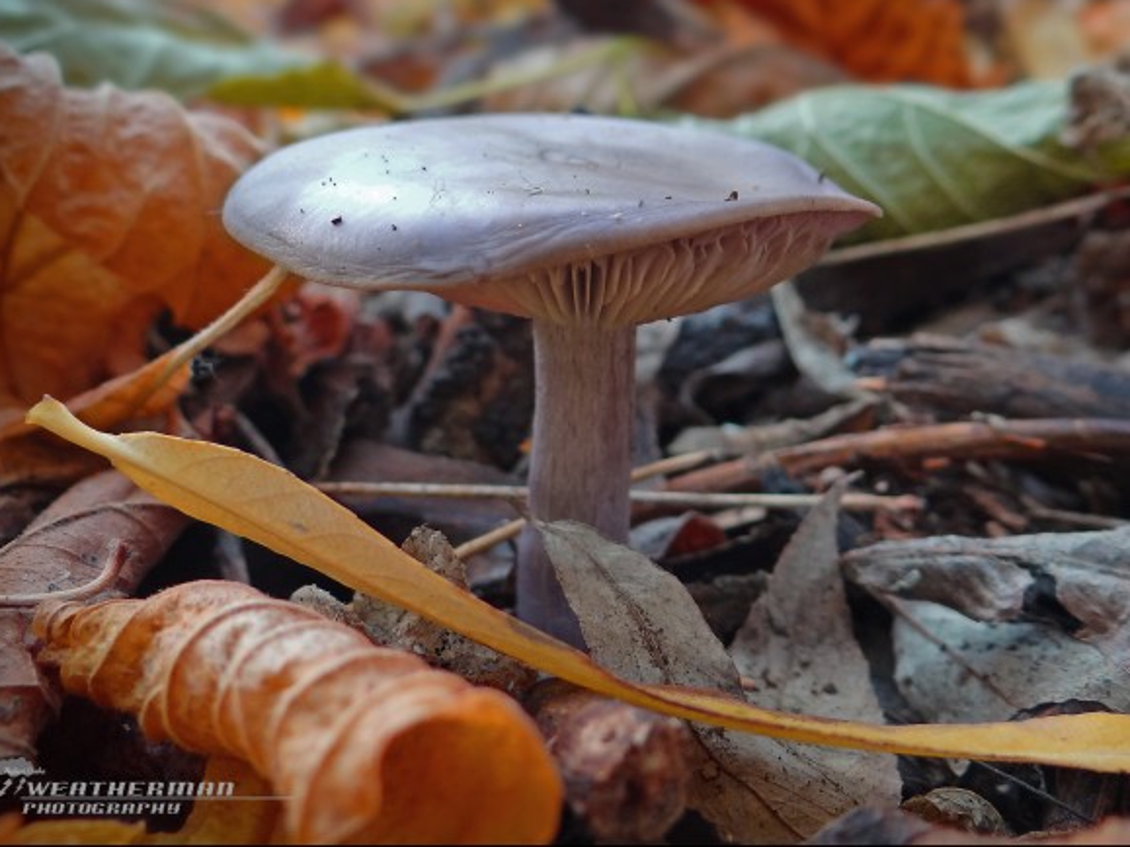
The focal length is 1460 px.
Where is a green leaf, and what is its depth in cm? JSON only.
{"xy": [941, 149], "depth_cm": 23.0}
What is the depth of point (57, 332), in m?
0.172
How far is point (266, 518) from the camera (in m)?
0.121
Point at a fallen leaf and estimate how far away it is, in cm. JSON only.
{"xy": [430, 594], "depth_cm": 11.9}
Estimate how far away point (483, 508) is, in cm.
16.8
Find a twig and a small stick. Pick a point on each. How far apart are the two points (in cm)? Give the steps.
Twig: at (1115, 442), depth ~ 17.3 cm
Small stick: at (635, 494), depth ~ 17.1 cm
Difference in the image plane ~ 5.7 cm
Depth difference = 17.3 - 17.1 = 0.2 cm
Straight-line distance = sqrt(difference in the image plane**2 + depth difference**2) = sqrt(5.7**2 + 0.2**2) = 5.7 cm
